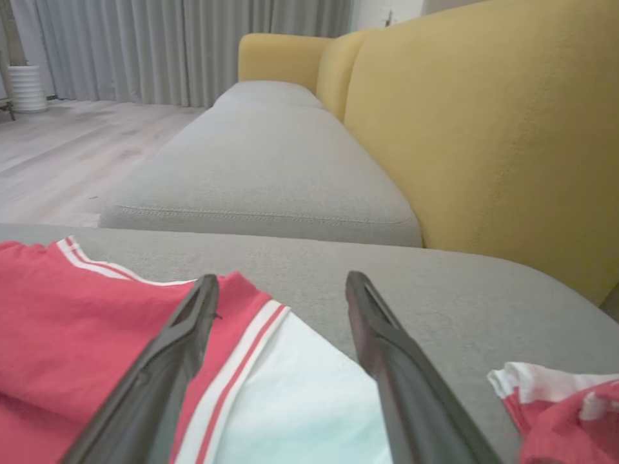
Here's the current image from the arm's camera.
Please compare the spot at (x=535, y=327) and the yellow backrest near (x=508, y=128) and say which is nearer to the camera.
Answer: the spot at (x=535, y=327)
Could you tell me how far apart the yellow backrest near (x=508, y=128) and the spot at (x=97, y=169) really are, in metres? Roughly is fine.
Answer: 1.72 metres
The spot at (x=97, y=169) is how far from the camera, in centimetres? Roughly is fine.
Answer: 152 centimetres
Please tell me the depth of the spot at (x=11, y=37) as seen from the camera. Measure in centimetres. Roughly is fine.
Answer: 241 centimetres
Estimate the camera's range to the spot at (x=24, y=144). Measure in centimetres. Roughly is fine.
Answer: 178 centimetres
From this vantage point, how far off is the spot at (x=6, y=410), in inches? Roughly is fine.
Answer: 5 inches
